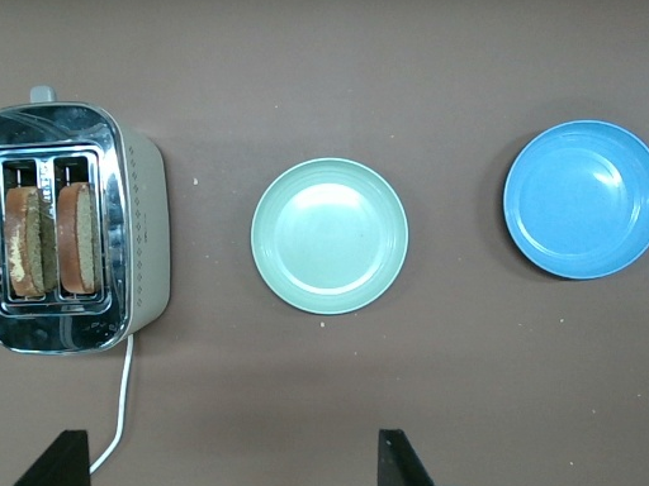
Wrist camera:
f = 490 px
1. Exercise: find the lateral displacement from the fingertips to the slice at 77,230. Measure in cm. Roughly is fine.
left: 16 cm
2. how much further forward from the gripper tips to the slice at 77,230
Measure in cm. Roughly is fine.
roughly 28 cm
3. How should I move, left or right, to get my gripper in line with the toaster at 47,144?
left
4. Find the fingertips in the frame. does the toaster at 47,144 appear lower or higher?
higher
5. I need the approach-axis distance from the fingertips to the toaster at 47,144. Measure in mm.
roughly 320 mm
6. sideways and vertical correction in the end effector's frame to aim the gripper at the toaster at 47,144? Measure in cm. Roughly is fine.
left: 20 cm and up: 14 cm
